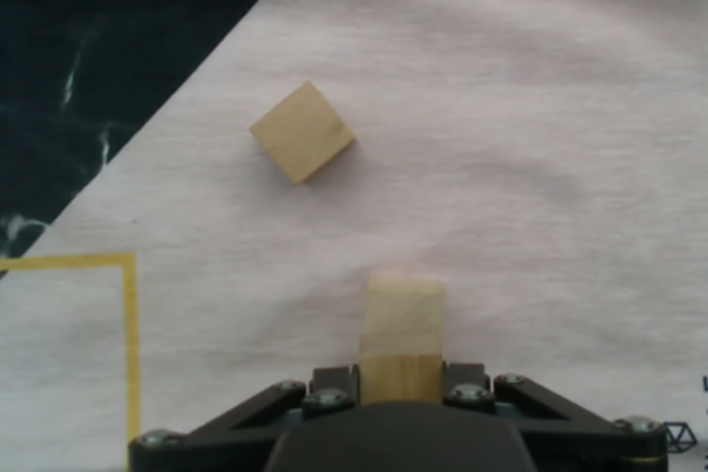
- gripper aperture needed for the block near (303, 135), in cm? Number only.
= 2.9
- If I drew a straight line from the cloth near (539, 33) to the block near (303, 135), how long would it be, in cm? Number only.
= 11.1
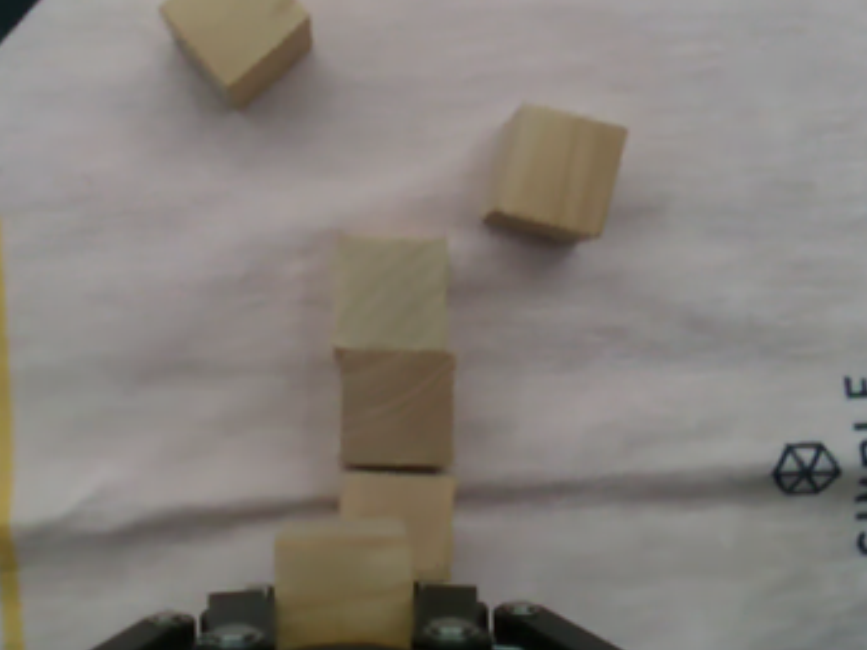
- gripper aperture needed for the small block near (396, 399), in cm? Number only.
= 2.9
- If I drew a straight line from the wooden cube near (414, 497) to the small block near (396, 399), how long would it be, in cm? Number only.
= 2.6
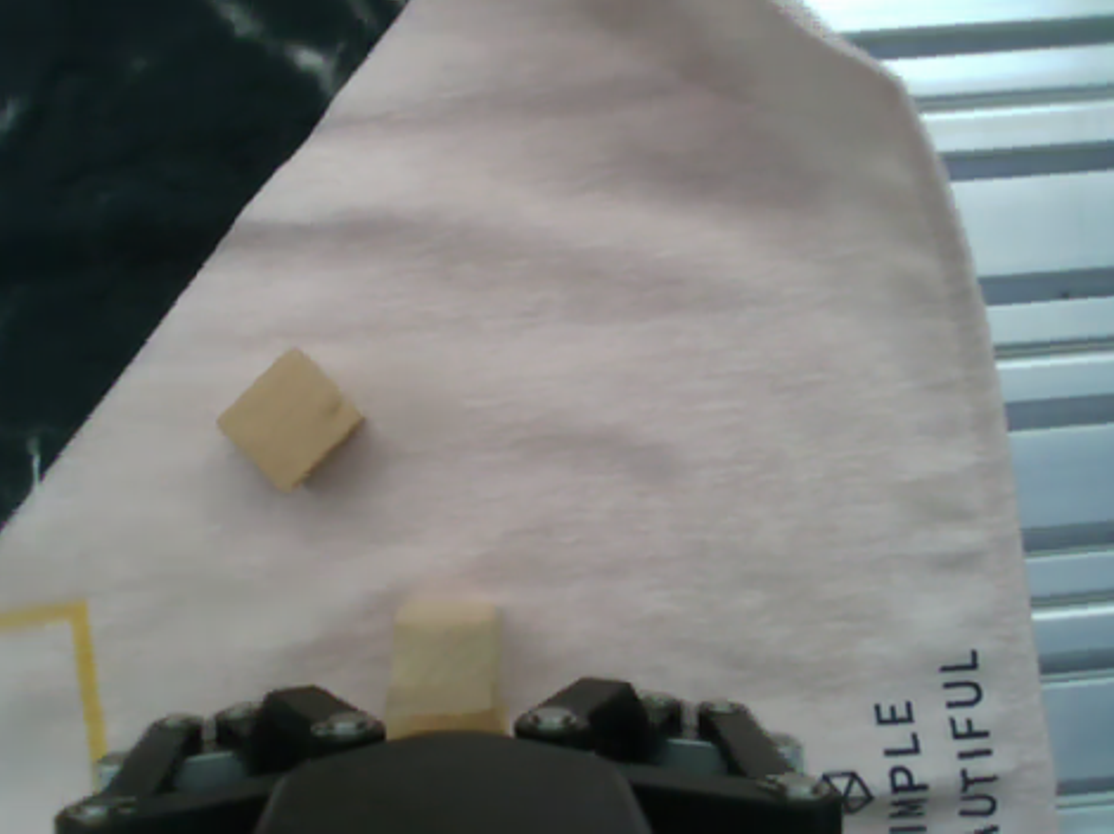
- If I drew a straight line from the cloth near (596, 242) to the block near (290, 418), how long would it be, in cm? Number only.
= 10.9
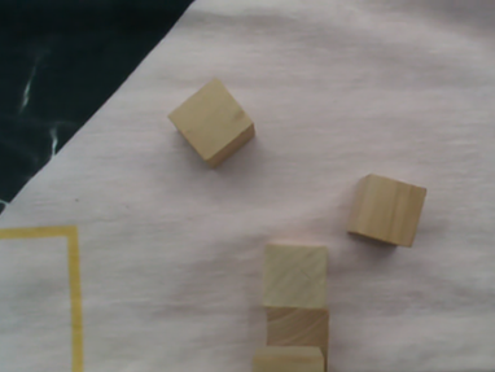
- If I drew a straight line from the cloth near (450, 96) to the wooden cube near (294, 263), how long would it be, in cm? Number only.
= 12.4
